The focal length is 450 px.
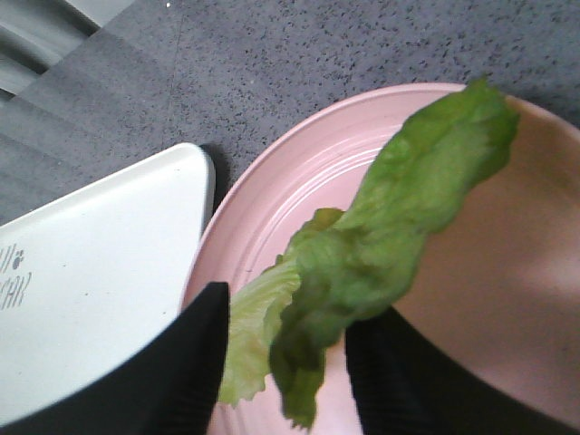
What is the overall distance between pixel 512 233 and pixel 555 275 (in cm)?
2.0

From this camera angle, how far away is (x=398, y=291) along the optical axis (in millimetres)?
97

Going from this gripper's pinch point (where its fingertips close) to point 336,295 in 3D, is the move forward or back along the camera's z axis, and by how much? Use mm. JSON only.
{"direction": "back", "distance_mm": 19}

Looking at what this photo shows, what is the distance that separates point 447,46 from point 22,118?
57.8 cm

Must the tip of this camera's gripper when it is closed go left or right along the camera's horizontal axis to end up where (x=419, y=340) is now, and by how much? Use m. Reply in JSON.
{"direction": "right", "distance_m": 0.025}

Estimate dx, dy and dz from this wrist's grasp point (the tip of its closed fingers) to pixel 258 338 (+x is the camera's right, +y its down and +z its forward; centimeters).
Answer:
(-1.2, 2.1, 5.0)

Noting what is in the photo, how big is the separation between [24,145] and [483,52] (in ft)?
1.774

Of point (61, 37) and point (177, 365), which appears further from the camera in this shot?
point (61, 37)

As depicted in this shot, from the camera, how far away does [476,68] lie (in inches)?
7.91

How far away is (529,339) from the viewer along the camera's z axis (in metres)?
0.150

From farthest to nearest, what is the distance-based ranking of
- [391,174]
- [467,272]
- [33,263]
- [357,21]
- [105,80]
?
[105,80] > [33,263] > [357,21] > [467,272] > [391,174]

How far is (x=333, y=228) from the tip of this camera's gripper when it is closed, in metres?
0.028

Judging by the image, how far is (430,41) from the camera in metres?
0.223

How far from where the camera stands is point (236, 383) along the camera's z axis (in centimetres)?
16.5

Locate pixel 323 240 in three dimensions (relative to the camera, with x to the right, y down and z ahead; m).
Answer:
(0.009, 0.010, 0.115)

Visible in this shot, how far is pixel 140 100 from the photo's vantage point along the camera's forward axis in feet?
1.317

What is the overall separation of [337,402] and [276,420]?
0.031 meters

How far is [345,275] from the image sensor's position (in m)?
0.104

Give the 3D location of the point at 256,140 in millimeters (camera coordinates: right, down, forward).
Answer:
(-20, -39, 281)

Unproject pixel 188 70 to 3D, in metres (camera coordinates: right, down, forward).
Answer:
(-0.081, -0.109, 0.366)

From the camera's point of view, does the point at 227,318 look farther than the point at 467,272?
No

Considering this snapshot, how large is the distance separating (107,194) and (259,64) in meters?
0.164

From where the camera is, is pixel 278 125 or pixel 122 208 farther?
pixel 122 208

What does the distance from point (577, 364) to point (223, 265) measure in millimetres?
157

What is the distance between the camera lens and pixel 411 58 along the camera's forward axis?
0.226 metres

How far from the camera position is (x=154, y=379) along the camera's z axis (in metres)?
0.072

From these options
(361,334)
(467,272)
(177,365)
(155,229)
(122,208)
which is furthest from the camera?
(122,208)
